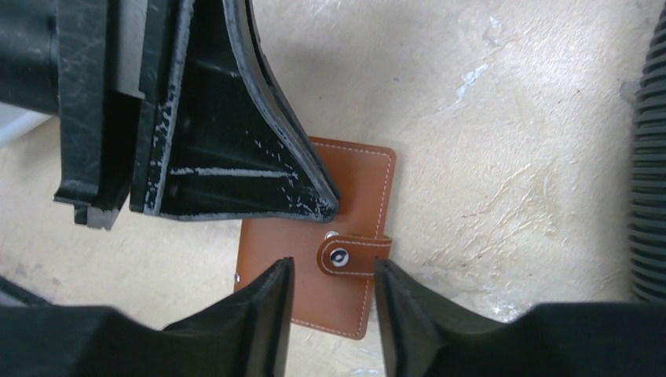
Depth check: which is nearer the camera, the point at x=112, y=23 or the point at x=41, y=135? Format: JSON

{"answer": "point at x=112, y=23"}

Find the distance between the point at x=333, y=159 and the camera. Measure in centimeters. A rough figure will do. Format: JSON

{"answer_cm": 18}

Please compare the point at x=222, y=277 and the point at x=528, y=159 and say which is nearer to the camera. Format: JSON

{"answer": "point at x=528, y=159"}

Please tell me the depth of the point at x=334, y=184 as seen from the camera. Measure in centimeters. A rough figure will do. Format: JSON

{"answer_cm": 17}

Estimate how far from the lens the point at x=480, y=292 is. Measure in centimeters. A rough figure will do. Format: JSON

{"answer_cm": 18}

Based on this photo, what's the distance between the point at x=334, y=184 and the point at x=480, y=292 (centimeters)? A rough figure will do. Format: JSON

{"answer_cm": 10}

